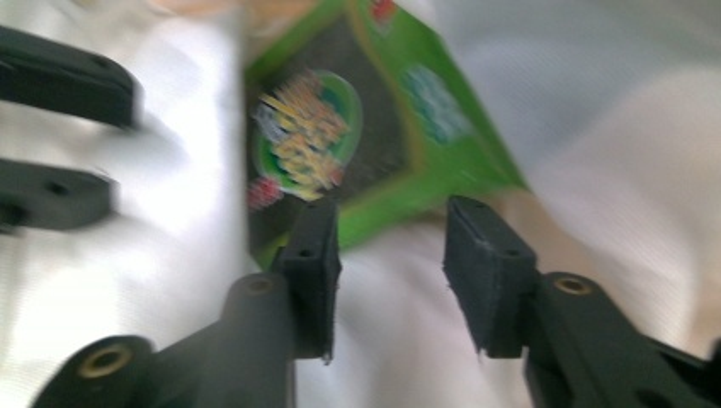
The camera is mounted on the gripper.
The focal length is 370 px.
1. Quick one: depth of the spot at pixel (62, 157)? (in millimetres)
Relative to the camera, the spot at pixel (62, 157) sits at a depth of 141 mm.
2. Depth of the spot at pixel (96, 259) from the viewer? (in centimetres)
The spot at pixel (96, 259) appears at a camera distance of 11 cm.
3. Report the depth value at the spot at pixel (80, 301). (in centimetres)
The z-distance from the camera to the spot at pixel (80, 301) is 10 cm.
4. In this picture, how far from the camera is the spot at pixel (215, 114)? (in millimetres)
The range from the camera to the spot at pixel (215, 114) is 130 mm.
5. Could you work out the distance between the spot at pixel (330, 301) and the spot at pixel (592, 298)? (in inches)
The vector from the spot at pixel (330, 301) to the spot at pixel (592, 298) has a length of 2 in.
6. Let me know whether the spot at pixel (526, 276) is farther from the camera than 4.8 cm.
yes
